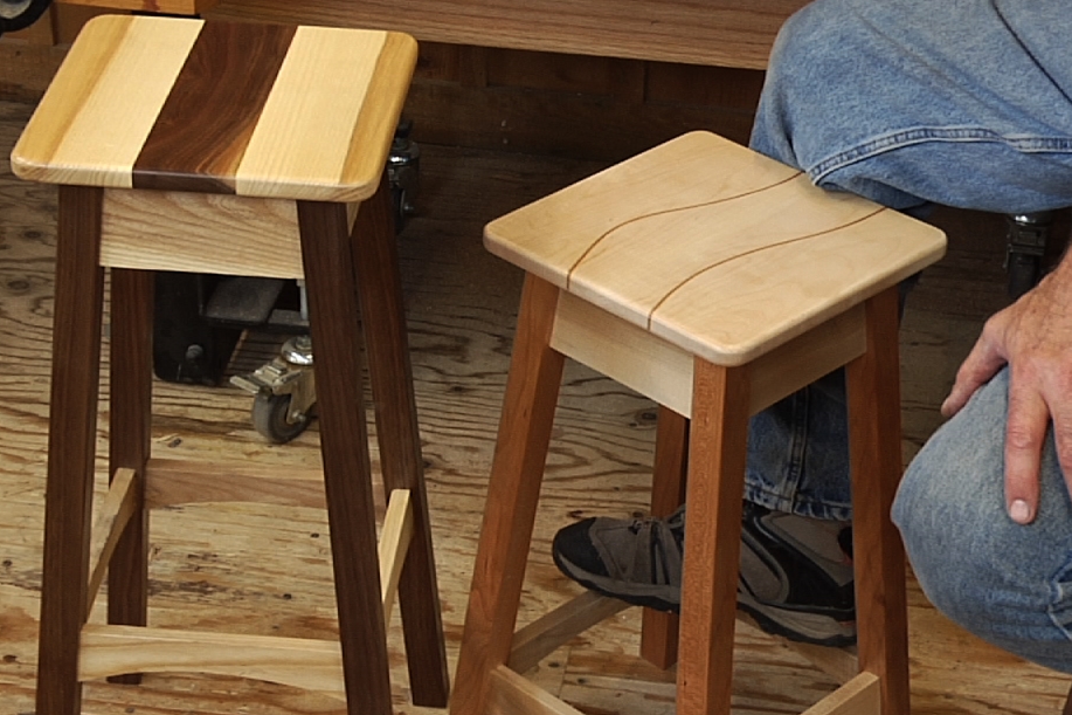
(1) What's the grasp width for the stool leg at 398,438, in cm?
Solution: 3.4 centimeters.
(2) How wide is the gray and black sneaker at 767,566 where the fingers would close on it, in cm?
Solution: 10.0 centimeters.
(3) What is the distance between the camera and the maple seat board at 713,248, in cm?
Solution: 221.6 centimeters.
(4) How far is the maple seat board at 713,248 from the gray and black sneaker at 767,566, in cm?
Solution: 45.6 centimeters.
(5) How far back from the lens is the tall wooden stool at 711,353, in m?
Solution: 2.082 meters.
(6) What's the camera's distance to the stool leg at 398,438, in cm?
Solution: 245.4 centimeters.
